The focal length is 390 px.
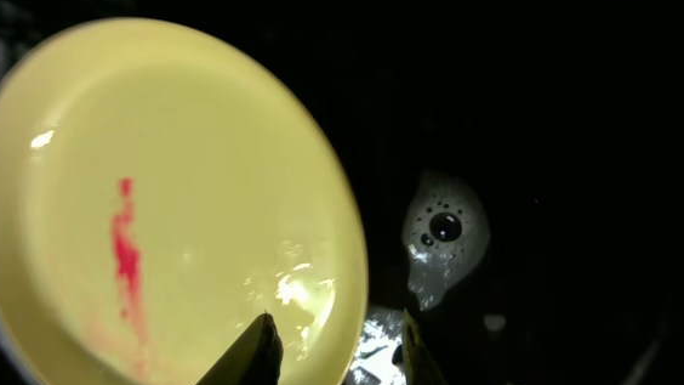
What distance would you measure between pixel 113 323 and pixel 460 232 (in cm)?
17.0

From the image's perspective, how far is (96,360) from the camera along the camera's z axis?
0.639 feet

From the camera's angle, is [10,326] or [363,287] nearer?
[363,287]

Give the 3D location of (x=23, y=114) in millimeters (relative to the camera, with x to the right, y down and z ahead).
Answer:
(-139, -34, 167)

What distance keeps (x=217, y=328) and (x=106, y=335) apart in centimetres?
6.6

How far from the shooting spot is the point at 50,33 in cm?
17.0

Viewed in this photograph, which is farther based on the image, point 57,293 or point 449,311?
point 57,293

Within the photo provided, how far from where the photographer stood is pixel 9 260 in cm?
18.7

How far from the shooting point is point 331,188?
15.0 cm

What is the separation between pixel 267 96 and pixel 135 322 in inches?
5.06

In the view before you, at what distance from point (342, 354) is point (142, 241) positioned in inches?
4.05

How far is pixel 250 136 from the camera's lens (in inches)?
6.01

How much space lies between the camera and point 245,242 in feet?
0.537

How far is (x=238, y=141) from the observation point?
0.155 meters

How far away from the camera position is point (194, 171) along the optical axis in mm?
163

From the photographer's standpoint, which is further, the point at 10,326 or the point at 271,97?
the point at 10,326

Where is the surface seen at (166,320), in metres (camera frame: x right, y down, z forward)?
(-0.082, 0.060, 0.181)

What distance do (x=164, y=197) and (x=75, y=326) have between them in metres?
0.093

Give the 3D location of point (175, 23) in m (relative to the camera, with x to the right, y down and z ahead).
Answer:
(-0.067, -0.068, 0.157)

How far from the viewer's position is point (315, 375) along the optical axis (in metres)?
0.163

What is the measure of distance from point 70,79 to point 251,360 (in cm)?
15.3
